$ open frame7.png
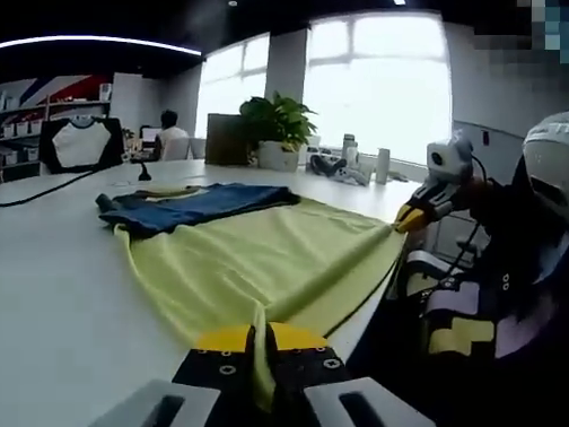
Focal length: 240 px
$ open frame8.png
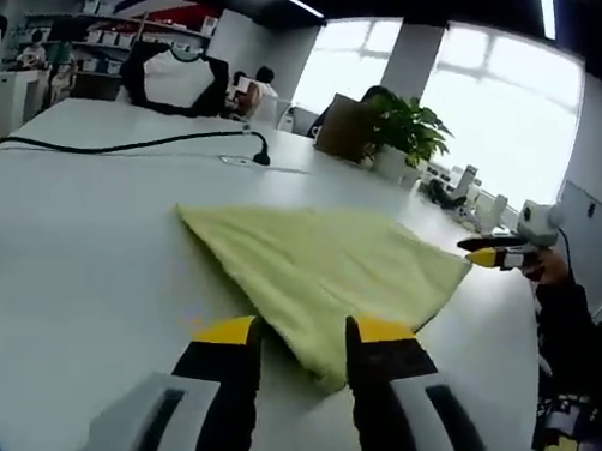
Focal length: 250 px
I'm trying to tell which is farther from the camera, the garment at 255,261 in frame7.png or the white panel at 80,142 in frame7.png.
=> The white panel
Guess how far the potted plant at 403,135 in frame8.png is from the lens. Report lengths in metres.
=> 0.870 m
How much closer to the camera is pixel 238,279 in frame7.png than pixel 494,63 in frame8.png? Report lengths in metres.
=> 1.448 m
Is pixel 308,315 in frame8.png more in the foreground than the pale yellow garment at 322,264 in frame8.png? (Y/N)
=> Y
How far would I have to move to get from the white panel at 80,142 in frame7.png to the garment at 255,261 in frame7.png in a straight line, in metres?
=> 1.177 m
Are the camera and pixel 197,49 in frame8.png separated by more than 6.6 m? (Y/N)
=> N
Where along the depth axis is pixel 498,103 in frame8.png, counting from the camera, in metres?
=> 1.702 m
